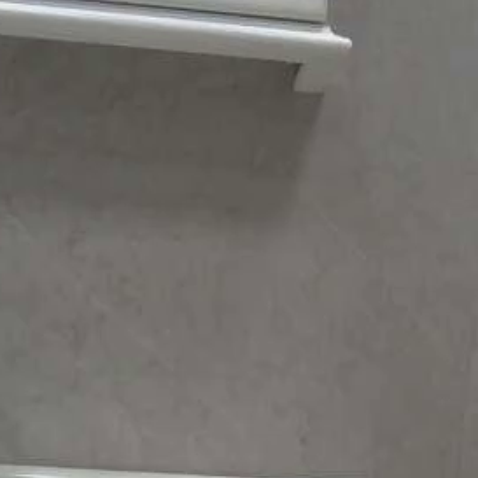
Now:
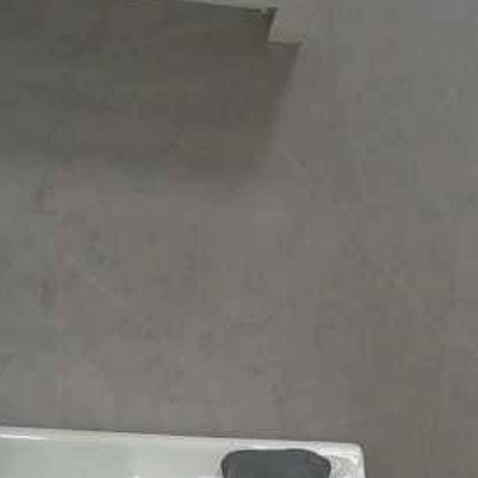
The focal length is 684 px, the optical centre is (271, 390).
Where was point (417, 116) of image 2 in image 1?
[440, 161]
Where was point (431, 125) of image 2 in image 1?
[454, 170]
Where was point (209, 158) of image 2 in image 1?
[235, 204]
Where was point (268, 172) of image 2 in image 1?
[293, 217]
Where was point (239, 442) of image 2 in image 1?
out of view
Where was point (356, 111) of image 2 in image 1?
[380, 157]
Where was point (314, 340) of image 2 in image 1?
[338, 381]
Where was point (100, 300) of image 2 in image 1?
[128, 342]
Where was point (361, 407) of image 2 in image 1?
[385, 446]
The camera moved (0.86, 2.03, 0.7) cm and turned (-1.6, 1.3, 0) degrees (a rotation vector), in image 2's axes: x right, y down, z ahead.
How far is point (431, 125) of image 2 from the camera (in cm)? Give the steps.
Match in image 1: (454, 170)
Lens distortion: small
Without the rotation = (454, 170) rotated by (1.6, -1.3, 0) degrees = (439, 150)
Disparity in y = 150 - 125 = 25 px
Pixels from centre = 150 - 390 = -240 px
Depth = (focal length * move down - pixels from centre * move ahead) / disparity = (684 * 2.03 - (-240) * 0.7) / 25 = (1388.52 - (-168)) / 25 = 1556.52 / 25 = 62.3 cm
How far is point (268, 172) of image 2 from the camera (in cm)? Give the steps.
Match in image 1: (293, 217)
Lens distortion: small
Without the rotation = (293, 217) rotated by (1.6, -1.3, 0) degrees = (278, 197)
Disparity in y = 197 - 172 = 25 px
Pixels from centre = 197 - 390 = -193 px
Depth = (focal length * move down - pixels from centre * move ahead) / disparity = (684 * 2.03 - (-193) * 0.7) / 25 = (1388.52 - (-135.1)) / 25 = 1523.62 / 25 = 60.9 cm
